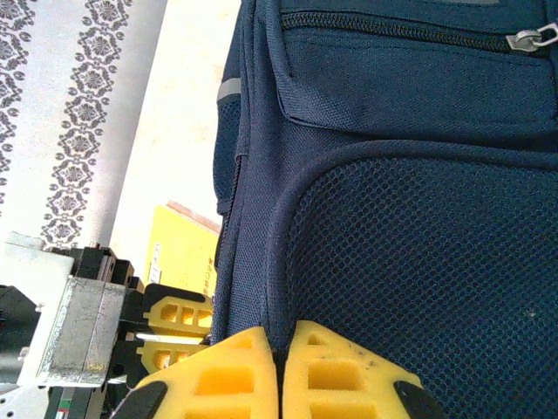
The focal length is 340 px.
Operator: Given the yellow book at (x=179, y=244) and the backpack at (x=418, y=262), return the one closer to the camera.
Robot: The backpack
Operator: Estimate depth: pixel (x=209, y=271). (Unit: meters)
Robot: 0.432 m
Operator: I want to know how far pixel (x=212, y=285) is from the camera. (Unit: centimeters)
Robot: 42.8 cm
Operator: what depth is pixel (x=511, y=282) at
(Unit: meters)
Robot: 0.114 m
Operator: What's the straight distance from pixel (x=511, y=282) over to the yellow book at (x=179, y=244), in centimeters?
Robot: 42.9 cm
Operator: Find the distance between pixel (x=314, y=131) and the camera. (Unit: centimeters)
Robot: 12.7 cm
